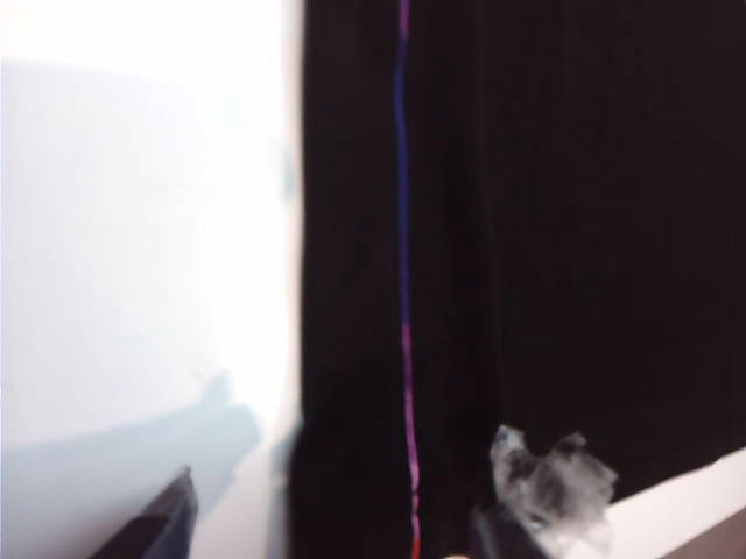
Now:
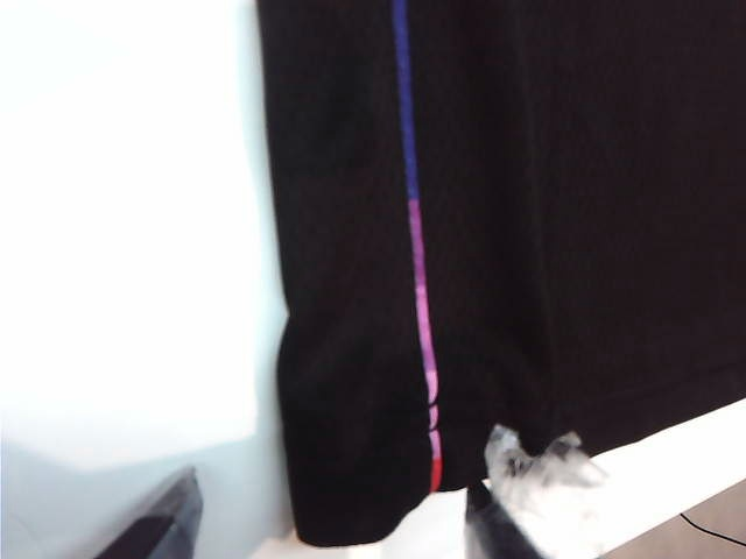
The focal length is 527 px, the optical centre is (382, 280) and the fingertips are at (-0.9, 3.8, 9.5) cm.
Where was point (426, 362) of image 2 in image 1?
[410, 456]
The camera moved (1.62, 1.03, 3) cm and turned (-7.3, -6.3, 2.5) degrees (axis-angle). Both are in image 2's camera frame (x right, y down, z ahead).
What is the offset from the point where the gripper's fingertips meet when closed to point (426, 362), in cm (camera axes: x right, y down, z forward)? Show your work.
In image 1: (410, 456)
Lens distortion: small
Corrected for the turn = (410, 456) rotated by (7.3, 6.3, -2.5) degrees = (473, 383)
Disparity in x = 473 − 426 = 47 px
Pixels from centre = 473 − 382 = 91 px
Depth = (focal length × move right − pixels from centre × move ahead) ÷ disparity = (527 × 1.62 − 91 × 3) ÷ 47 = (853.74 − 273) ÷ 47 = 580.74 ÷ 47 = 12.4 cm
Right of the camera = (x − centre x) × depth ÷ focal length = (426 − 382) × 12.4 ÷ 527 = 1.0 cm
Down from the camera = (y − centre y) × depth ÷ focal length = (362 − 280) × 12.4 ÷ 527 = 1.9 cm
Offset = (right, down, depth) − fingertips = (1.0, 1.9, 12.4) − (-0.9, 3.8, 9.5) = (1.9, -1.9, 2.9) cm
Between the fingers? no
